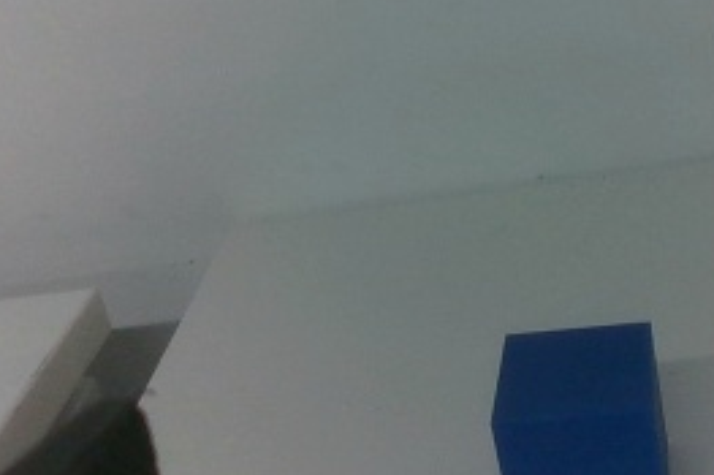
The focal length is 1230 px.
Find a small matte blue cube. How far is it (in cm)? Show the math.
Pixel: (585, 435)
Endpoints: (496, 446), (663, 430)
Size in the image = sqrt((663 - 496)^2 + (446 - 430)^2) = 168 px
Actual size: about 5.1 cm
Distance from the camera = focal length * actual size / size in the image = 1230 * 5.1 / 168 = 37.3 cm
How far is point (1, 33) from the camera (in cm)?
62.7
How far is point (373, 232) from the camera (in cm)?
62.6
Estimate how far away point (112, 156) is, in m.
0.66
